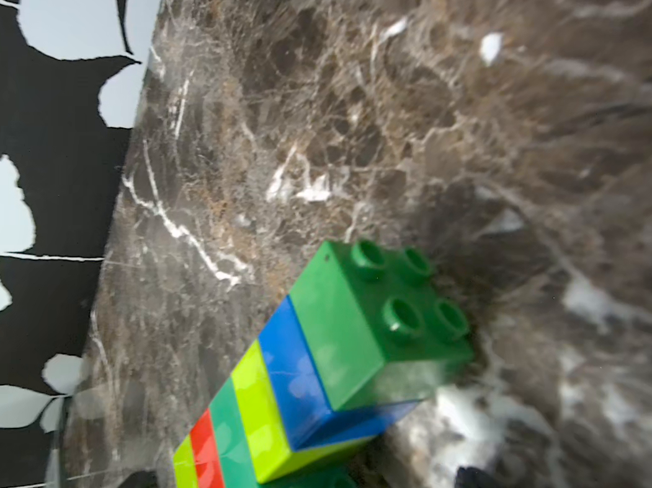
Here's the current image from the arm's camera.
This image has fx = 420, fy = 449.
Input: Which of pixel x=239, y=340 or pixel x=482, y=330 is the shorter distance from the camera?
Output: pixel x=482, y=330
Input: the depth at pixel x=165, y=431, in meters?
Output: 0.252 m
Input: Checking: how far is pixel x=108, y=448 from my camera right now, in meters?
Output: 0.357 m
Input: Between pixel x=464, y=64 and pixel x=499, y=210, how far is it, in meters?
Output: 0.039 m
Input: Say the depth of pixel x=499, y=210. Measure in meters.
Output: 0.101 m
Input: How far is it from pixel x=482, y=330 over to pixel x=108, y=448, in meters?
Output: 0.375 m
